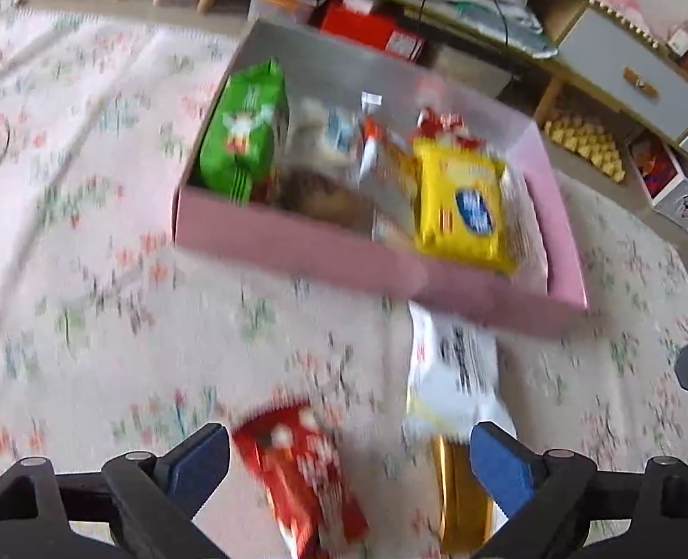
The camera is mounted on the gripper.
Q: distance between the surface at x=13, y=340 and the surface at x=179, y=48? In cm, please. 25.7
Does the surface at x=13, y=340 lie farther from the camera than the surface at x=143, y=112? no
Now find how far the surface at x=181, y=321 is from the surface at x=625, y=320. In cm, please. 34.1
From where this photo was taken, how far away is the surface at x=625, y=320? In cm, please. 35.4
Estimate how far from the lens the surface at x=289, y=48 is. In cm, please. 33.8
depth of the surface at x=179, y=48
In cm, please. 33.3
